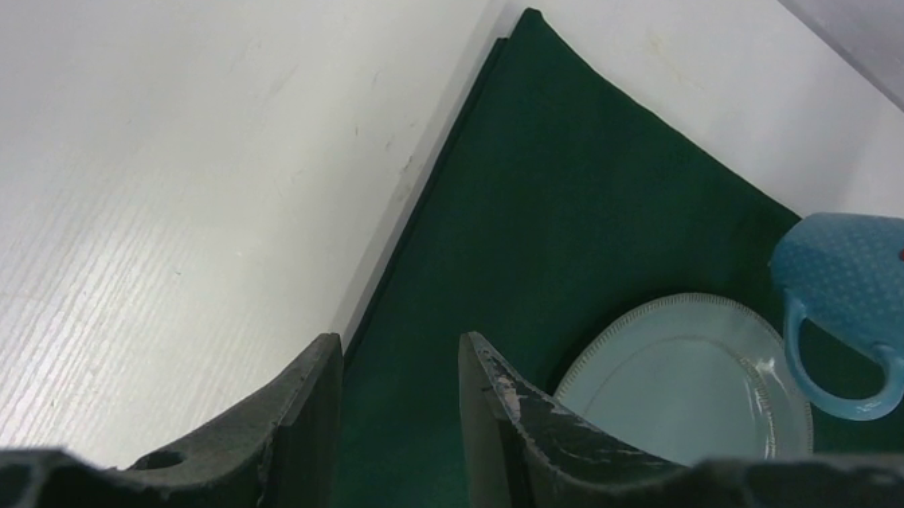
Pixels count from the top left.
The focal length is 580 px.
(1) Say the mug is blown rightward. Does it drift toward the middle or the edge of the image?
Solution: The edge
(2) Would the mug be in the half of this photo touching the neighbouring image if the neighbour went on the right?
Solution: Yes
